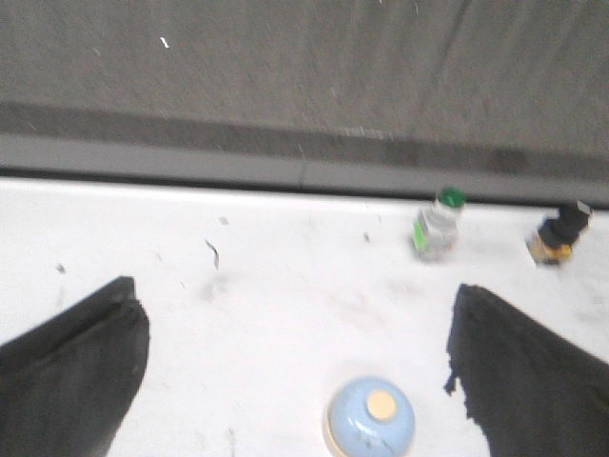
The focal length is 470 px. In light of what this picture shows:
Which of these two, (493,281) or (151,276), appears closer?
(151,276)

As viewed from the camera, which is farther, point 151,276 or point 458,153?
point 458,153

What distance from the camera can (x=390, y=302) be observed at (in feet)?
1.387

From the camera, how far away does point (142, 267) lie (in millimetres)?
405

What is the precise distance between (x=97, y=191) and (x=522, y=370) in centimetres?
45.3

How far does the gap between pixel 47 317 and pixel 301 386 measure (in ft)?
0.652

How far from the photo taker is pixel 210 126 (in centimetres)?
43.4

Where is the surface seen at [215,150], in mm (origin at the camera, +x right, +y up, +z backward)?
(-88, 55, -458)

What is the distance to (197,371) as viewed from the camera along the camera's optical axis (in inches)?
13.58

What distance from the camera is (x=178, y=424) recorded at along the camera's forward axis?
0.315m

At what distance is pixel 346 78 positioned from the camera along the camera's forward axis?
493mm

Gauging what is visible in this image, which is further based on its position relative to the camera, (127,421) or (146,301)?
(146,301)

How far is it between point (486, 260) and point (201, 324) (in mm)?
293

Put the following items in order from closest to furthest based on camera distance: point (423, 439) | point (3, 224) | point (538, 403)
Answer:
point (538, 403) → point (423, 439) → point (3, 224)

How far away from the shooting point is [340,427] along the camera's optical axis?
1.011 ft

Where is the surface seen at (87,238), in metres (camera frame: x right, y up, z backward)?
(-0.194, -0.028, -0.418)

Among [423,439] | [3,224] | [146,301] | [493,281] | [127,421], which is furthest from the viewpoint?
[493,281]

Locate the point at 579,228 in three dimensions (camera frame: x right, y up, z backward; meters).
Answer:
(0.264, -0.020, -0.453)

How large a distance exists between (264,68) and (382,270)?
23.6 cm

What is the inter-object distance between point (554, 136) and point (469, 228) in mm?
134

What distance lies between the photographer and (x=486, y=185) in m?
0.525

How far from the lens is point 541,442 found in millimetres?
77

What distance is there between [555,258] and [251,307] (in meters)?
0.311
